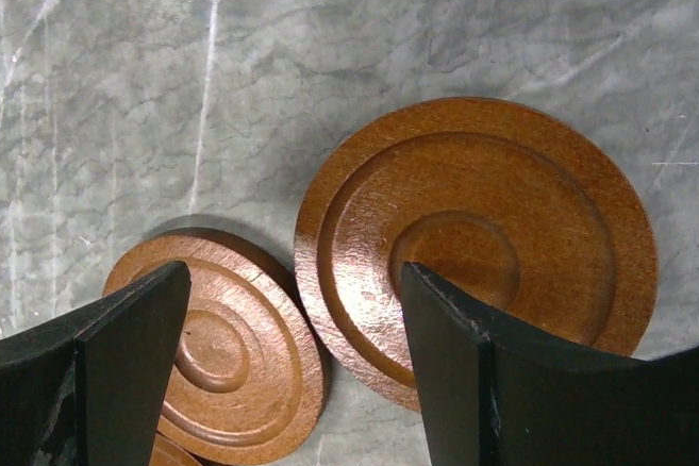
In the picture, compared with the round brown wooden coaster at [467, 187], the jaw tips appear lower.
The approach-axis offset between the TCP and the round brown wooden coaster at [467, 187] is 1.5 centimetres.
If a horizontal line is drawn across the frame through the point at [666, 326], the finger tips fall above it.
